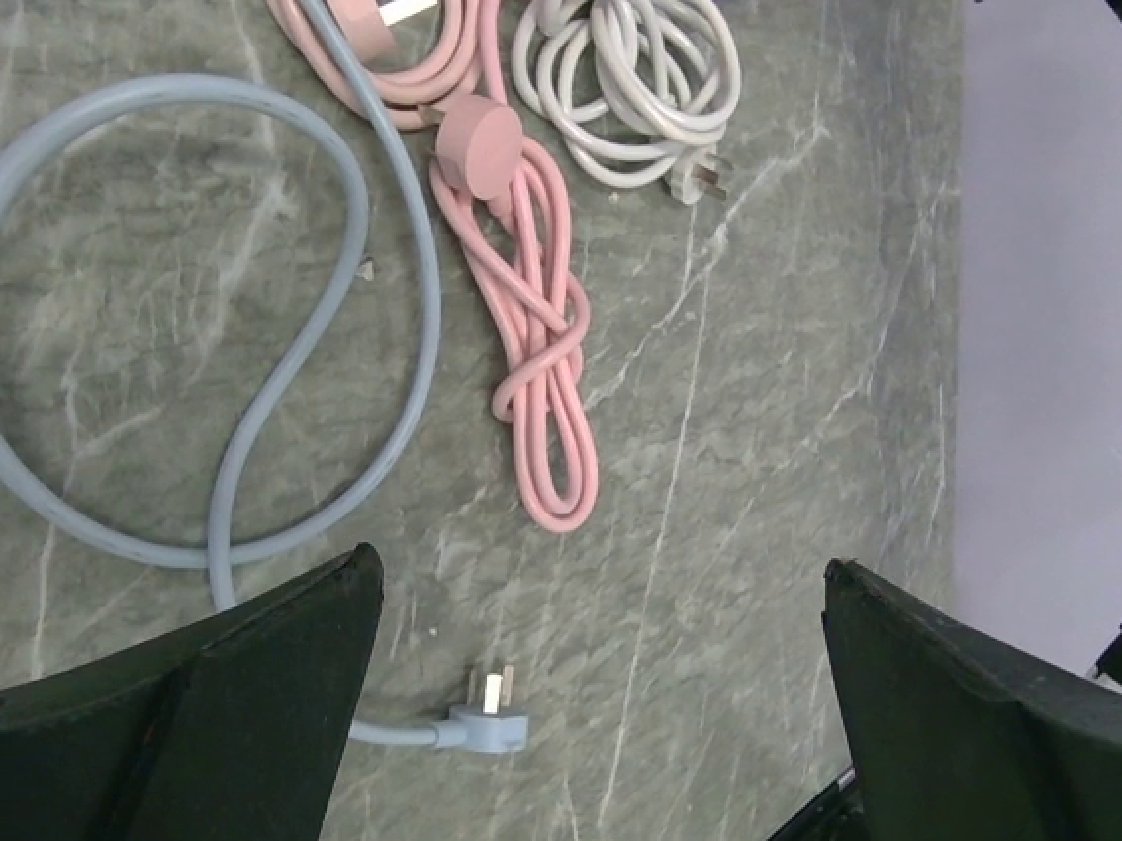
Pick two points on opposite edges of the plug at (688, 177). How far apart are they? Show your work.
Actual size ≈ 2.8 cm
Endpoints: (667, 180), (720, 173)
Size in the image = sqrt((720 - 667)^2 + (180 - 173)^2) = 53 px
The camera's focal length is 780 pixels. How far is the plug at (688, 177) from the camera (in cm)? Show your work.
Depth = focal length * actual size / size in the image = 780 * 2.8 / 53 = 41.2 cm
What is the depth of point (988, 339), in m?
0.741
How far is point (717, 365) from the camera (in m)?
0.478
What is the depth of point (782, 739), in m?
0.579
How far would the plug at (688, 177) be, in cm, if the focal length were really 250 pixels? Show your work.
Depth = focal length * actual size / size in the image = 250 * 2.8 / 53 = 13.2 cm
